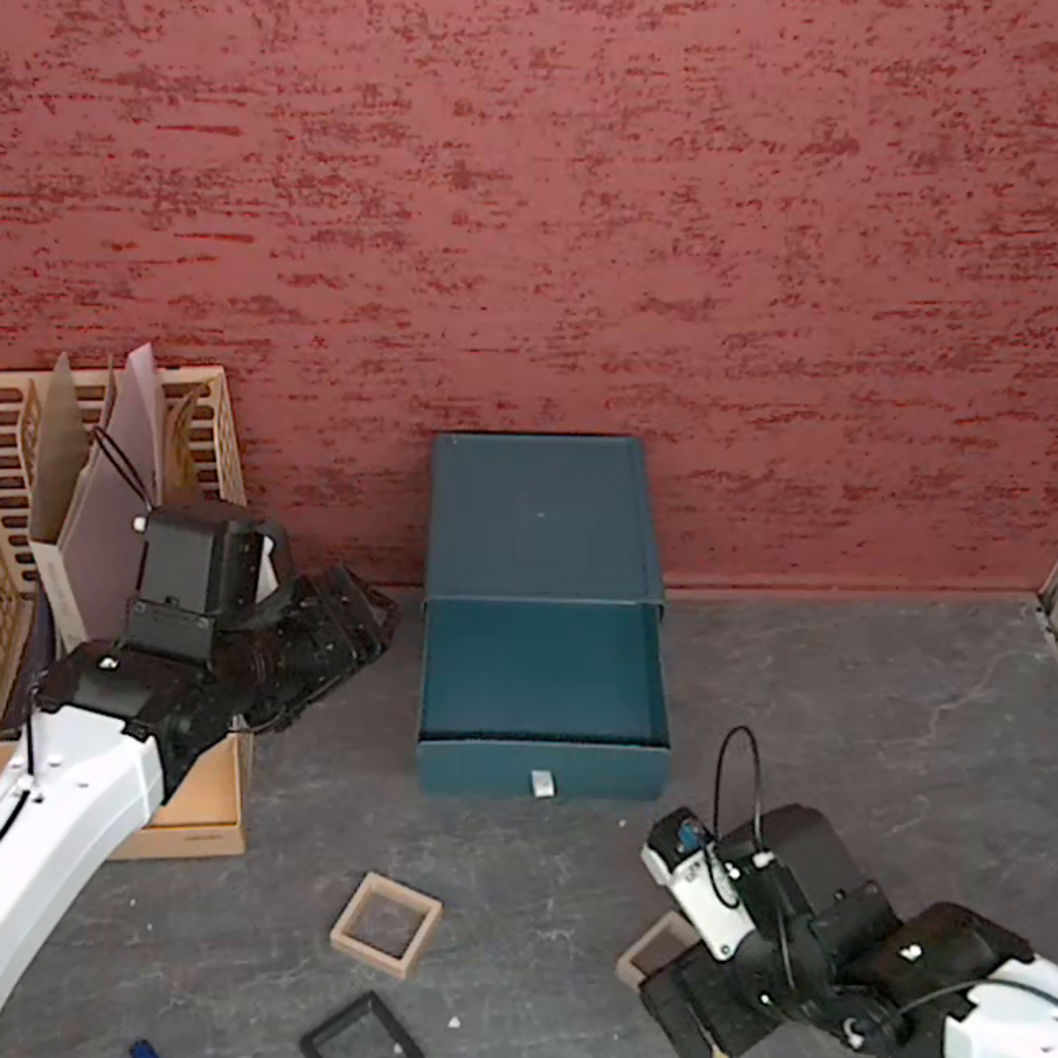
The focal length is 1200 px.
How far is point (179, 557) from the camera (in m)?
0.633
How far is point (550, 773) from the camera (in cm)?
87.2
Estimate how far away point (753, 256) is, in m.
0.981
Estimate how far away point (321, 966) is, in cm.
96.7
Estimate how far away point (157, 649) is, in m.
0.649
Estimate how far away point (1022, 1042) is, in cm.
54.3
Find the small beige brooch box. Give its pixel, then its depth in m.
(390, 928), 0.990 m
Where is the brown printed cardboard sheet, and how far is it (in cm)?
(56, 429), 96.5 cm
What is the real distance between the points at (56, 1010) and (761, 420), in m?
0.802
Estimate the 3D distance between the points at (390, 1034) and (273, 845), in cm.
20.6
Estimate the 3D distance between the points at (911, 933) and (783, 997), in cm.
10.1
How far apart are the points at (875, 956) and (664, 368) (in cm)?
62.2
